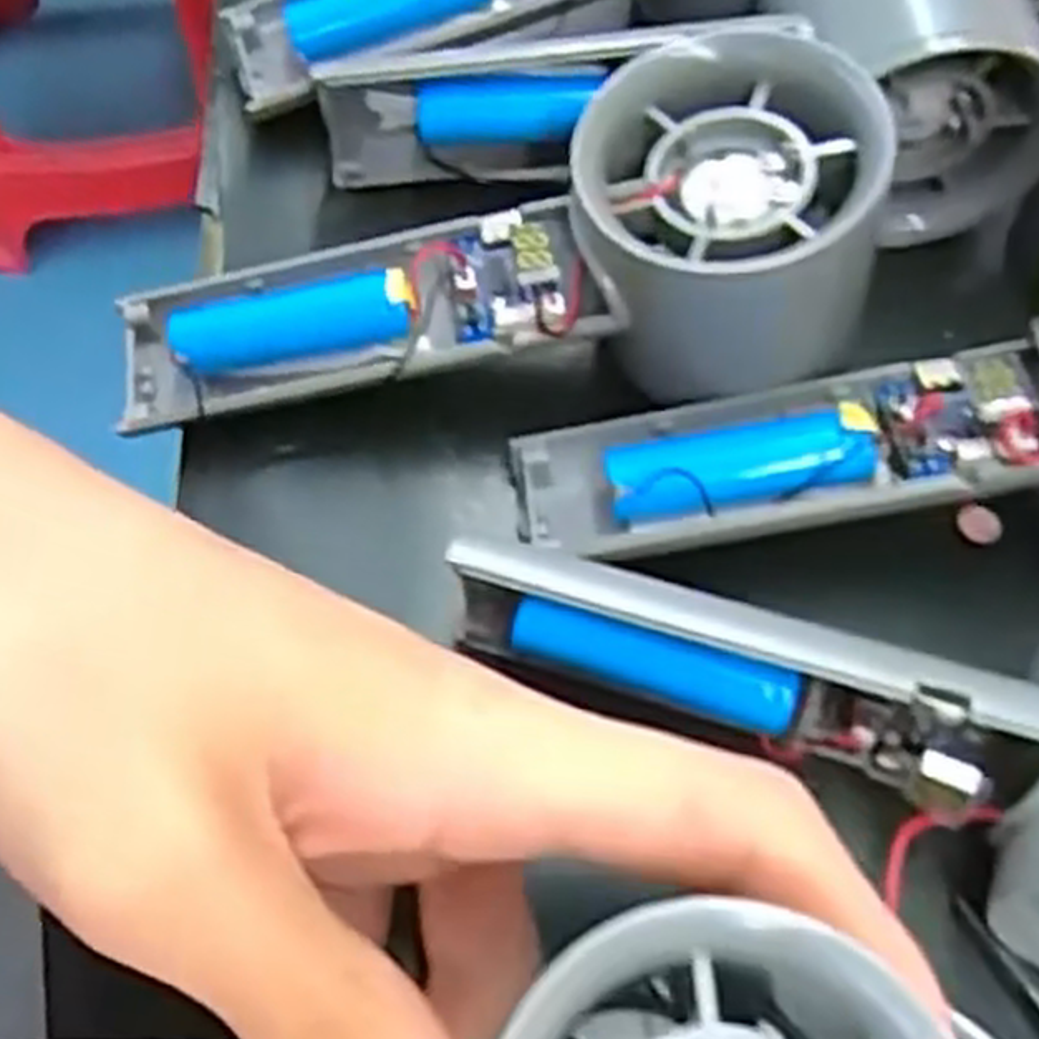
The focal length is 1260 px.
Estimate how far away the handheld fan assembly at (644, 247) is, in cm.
26.0
